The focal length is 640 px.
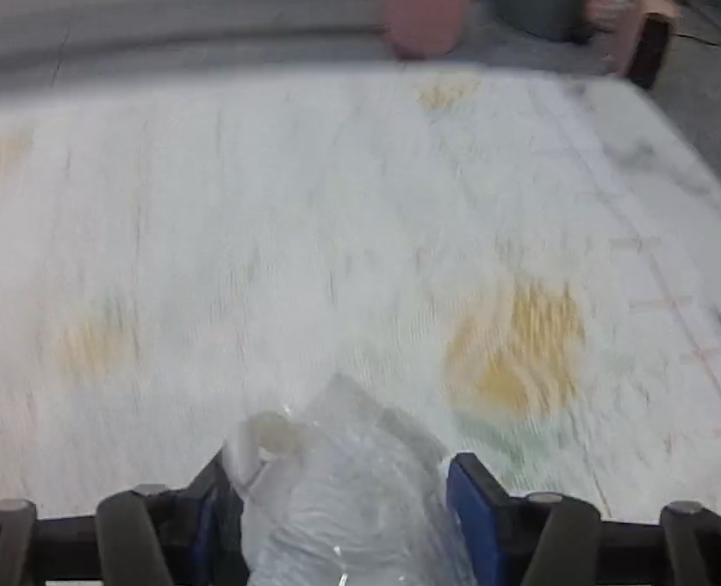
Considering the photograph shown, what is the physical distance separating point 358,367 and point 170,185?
0.16 m

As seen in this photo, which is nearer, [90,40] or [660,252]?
[660,252]

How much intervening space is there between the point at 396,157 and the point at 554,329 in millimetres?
149

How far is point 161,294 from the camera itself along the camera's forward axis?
30.3cm

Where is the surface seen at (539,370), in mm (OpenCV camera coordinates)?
(84, 36, 295)

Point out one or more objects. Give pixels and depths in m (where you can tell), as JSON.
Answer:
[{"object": "crinkled clear plastic bag", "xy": [352, 508]}, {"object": "bench", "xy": [232, 250], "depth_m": 0.326}]

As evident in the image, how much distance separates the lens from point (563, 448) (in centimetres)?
26.8

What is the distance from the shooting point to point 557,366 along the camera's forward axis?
0.976 feet

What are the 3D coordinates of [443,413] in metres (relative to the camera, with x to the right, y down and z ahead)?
(0.036, 0.052, 0.274)

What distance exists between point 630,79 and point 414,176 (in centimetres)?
115.7

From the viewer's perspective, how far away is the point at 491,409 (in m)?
0.28

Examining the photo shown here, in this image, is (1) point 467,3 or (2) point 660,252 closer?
(2) point 660,252

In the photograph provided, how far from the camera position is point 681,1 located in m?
1.89

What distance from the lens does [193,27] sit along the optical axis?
1.32 meters

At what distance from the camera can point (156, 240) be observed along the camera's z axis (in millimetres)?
325

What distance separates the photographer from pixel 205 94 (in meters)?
0.42

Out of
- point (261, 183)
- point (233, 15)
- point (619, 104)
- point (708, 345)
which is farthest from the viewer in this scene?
point (233, 15)
